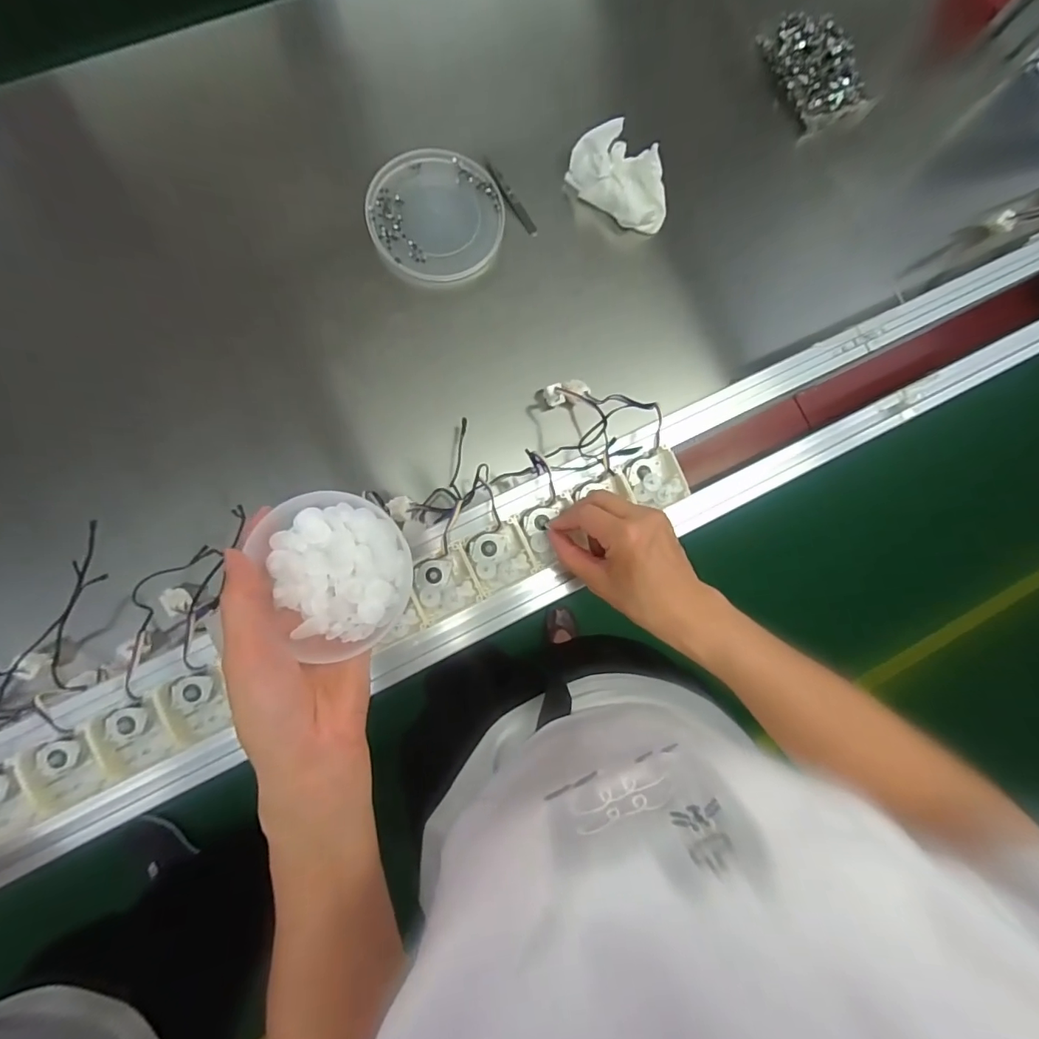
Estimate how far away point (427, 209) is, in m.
0.593
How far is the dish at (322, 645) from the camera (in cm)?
29.5
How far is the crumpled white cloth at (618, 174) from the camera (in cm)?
61.5
